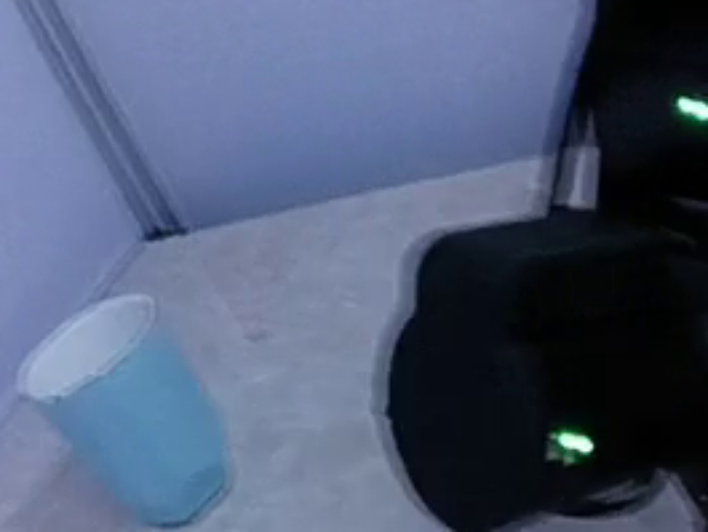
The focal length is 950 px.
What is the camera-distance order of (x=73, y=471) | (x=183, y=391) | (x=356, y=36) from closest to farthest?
(x=183, y=391)
(x=73, y=471)
(x=356, y=36)

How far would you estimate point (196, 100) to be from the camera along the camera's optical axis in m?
0.884

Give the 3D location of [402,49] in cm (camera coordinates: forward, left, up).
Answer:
(77.4, -3.7, 18.0)

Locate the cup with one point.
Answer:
(140, 410)

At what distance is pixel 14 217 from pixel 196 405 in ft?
1.355

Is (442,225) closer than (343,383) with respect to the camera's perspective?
No

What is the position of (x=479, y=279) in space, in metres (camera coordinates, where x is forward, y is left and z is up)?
(0.202, -0.027, -0.003)

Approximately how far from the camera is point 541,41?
725mm

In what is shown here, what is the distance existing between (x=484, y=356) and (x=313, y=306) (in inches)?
18.08

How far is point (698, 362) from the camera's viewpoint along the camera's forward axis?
23.3 cm

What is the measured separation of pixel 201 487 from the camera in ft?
1.637

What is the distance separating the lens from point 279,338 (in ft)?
2.113

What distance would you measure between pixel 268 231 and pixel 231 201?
148 millimetres

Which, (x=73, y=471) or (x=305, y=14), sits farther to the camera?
(x=305, y=14)

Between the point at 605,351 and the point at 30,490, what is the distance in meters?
0.524

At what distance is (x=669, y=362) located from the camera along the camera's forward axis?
22.6cm

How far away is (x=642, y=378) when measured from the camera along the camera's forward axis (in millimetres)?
220

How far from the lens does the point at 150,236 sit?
966mm
